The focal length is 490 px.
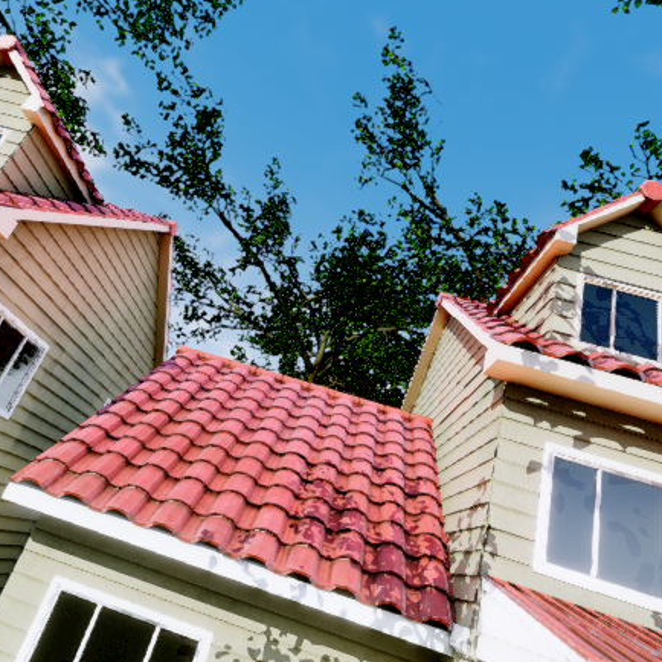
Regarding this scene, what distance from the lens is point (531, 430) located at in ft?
19.0

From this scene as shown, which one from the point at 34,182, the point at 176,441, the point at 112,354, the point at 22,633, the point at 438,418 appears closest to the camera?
the point at 22,633

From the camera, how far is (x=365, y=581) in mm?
5490

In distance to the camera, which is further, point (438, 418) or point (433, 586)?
point (438, 418)

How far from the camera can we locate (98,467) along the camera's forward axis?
232 inches

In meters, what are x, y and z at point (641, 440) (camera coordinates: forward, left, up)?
(5.85, -3.53, -1.26)

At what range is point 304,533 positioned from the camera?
582 cm

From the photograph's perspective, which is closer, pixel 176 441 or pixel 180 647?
pixel 180 647

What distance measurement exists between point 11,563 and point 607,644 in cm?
1007

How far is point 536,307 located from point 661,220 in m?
2.09

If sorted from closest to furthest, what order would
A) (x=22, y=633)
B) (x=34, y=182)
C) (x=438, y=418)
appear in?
(x=22, y=633), (x=34, y=182), (x=438, y=418)

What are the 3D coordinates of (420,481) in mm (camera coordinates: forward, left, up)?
(7562, -1335, -2308)

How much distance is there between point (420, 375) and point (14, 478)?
8788 mm

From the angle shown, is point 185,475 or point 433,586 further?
point 185,475

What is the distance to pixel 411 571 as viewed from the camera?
230 inches

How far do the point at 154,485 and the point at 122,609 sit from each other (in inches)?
54.3

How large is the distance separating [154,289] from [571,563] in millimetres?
10336

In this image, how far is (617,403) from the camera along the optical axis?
5.78 meters

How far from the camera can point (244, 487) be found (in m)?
6.30

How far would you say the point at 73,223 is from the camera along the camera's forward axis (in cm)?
774

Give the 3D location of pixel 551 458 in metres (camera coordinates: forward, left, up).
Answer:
(5.67, -2.46, -1.44)

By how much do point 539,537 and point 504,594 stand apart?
105 cm

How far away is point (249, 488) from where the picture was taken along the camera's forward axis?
6335 millimetres
